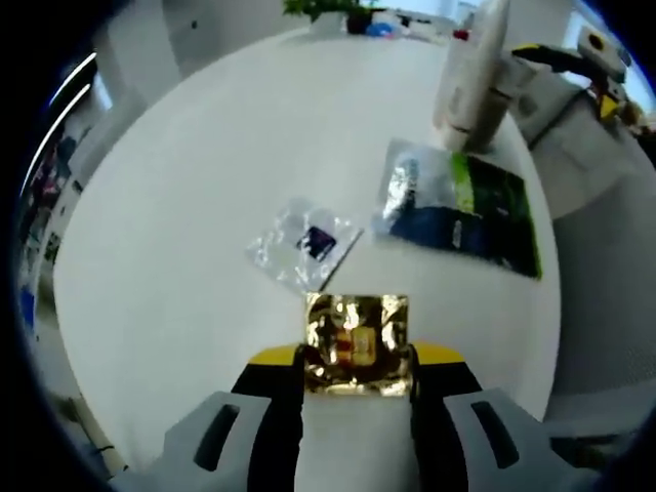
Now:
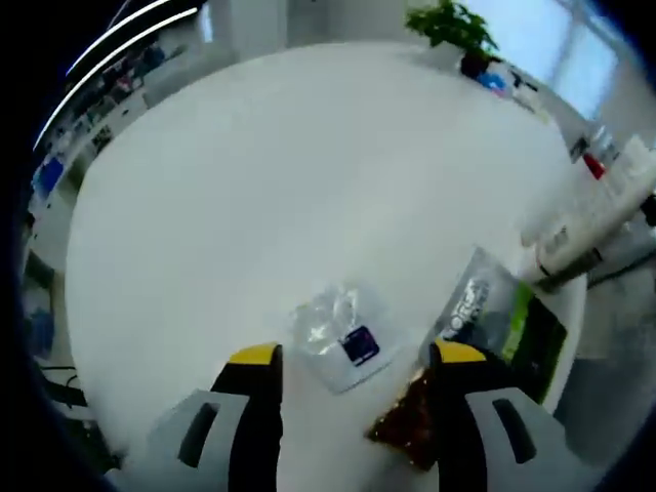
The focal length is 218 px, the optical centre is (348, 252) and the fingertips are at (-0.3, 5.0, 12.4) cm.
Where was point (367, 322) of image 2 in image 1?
[316, 223]
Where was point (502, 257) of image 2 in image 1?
[422, 141]
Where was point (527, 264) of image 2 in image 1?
[447, 136]
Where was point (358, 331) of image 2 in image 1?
[310, 232]
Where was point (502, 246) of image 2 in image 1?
[420, 134]
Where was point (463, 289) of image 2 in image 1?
[392, 169]
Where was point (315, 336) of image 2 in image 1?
[275, 250]
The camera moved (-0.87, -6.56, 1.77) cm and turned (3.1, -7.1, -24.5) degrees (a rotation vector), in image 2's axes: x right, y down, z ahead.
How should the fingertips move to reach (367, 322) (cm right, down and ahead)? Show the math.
Same point in image 1: (316, 223)
Lens distortion: small
Corrected for the turn = (316, 223) rotated by (-3.1, 7.1, 24.5) degrees = (355, 230)
Shift in y = 230 - 322 = -92 px
Pixels from centre = 230 - 252 = -22 px
Depth = (focal length * move down - pixels from centre * move ahead) / shift = (218 * (-6.56) - (-22) * 1.77) / (-92) = (-1430.08 - (-38.94)) / (-92) = -1391.14 / (-92) = 15.1 cm
Right of the camera ~ 1.3 cm
Down from the camera ~ 5.0 cm
From the fingertips = (right, down, depth) - fingertips = (1.3, 5.0, 15.1) - (-0.3, 5.0, 12.4) = (1.6, 0.0, 2.7) cm
If I closed now, would that point be between the fingertips? no
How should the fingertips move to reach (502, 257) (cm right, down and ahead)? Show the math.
Same point in image 1: (422, 141)
Lens distortion: too large to triangulate
Depth ~ 17.3 cm
Right of the camera ~ 14.9 cm
Down from the camera ~ 0.5 cm
From the fingertips = (right, down, depth) - fingertips = (14.9, 0.5, 17.3) - (-0.3, 5.0, 12.4) = (15.2, -4.5, 4.9) cm
If I closed now, would that point be between the fingertips? no
